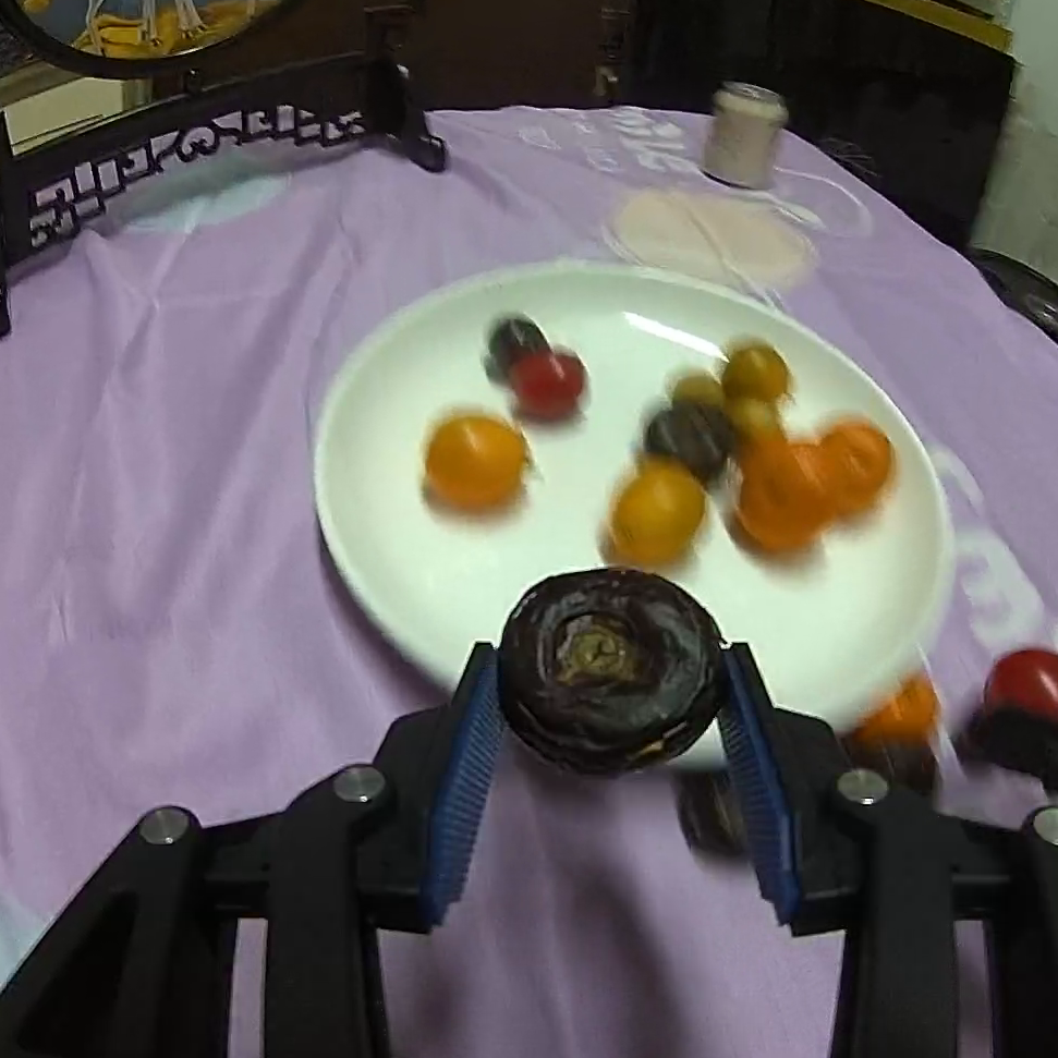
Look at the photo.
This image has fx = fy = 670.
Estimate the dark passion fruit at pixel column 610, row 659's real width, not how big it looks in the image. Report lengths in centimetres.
About 3.9cm
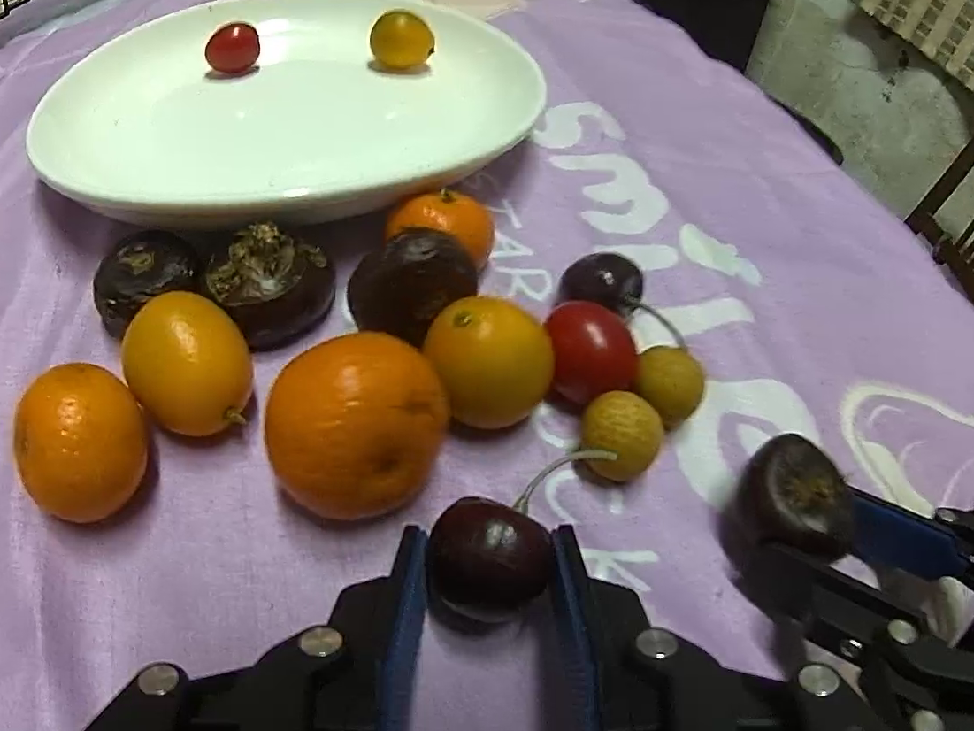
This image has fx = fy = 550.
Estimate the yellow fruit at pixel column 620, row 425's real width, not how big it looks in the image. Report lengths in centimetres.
About 2.4cm
